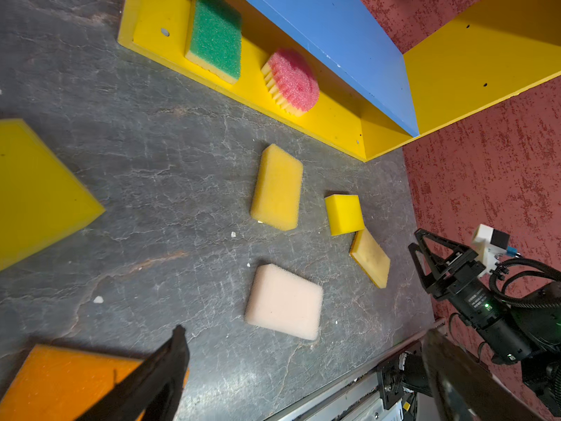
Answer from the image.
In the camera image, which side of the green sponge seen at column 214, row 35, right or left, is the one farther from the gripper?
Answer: left
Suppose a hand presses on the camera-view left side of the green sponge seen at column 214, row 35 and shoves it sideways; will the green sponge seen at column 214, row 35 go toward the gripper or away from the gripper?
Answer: toward the gripper
